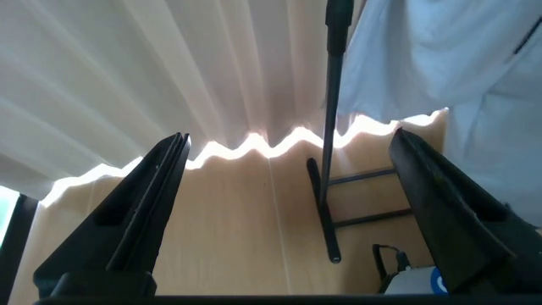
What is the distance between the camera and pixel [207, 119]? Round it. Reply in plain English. Approximately 93 centimetres.
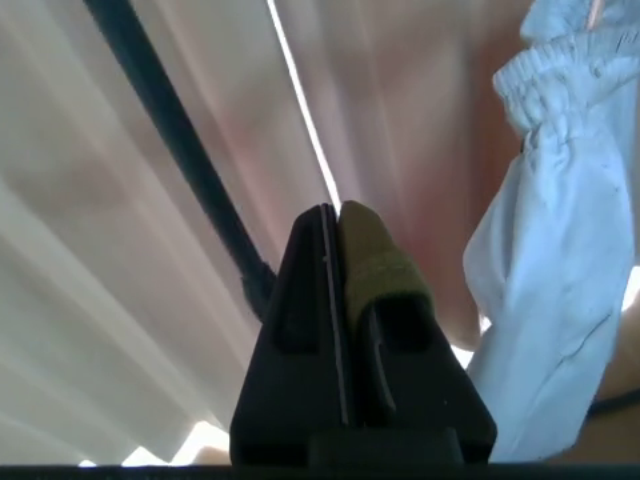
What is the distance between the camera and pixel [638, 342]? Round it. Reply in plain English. Approximately 101 centimetres.
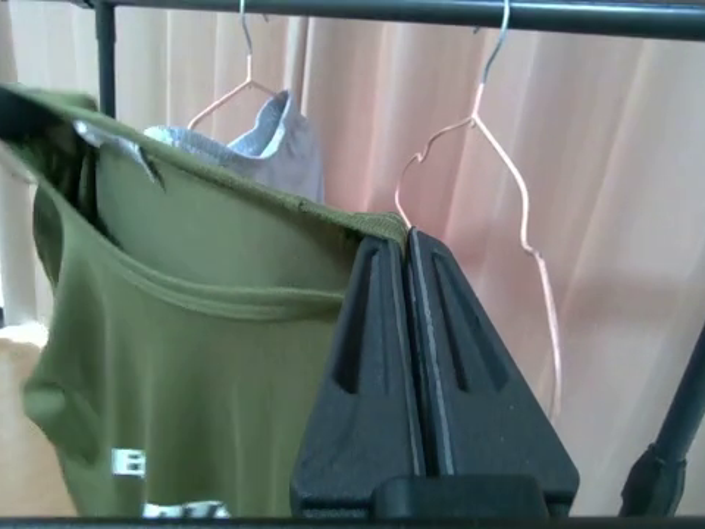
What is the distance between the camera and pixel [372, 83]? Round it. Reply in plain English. Approximately 64 centimetres.
